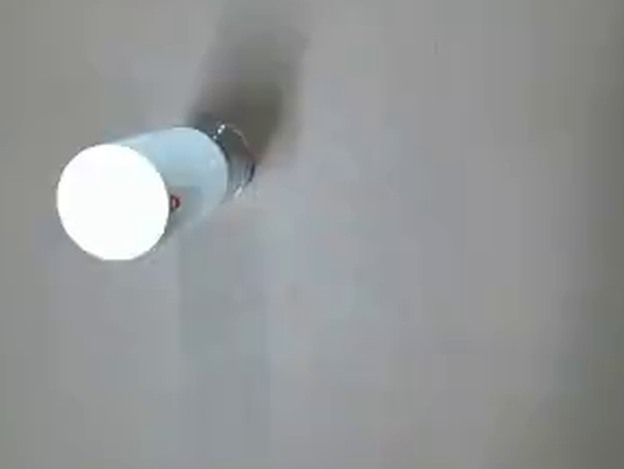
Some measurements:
Does the point at (506,163) fall at a range of less than 36 in from the camera? Yes or no? Answer: yes
Which is closer: the point at (137,429), the point at (527,100)? Answer: the point at (527,100)
Estimate the real-world distance between the point at (506,163) and the point at (320,459). In inches, please. Answer: about 10.2 in
Estimate, in the real 3D scene, the distance from the point at (137,429) to the point at (527,100). In inches, please. Answer: about 14.9 in
Could you tell me how far apart the point at (273,210) and the point at (130,132) really are? In inches, please. Answer: about 4.6 in
